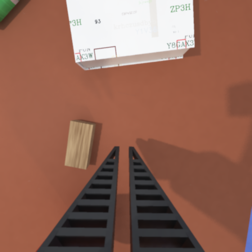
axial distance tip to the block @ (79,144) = 21 millimetres
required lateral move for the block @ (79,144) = left
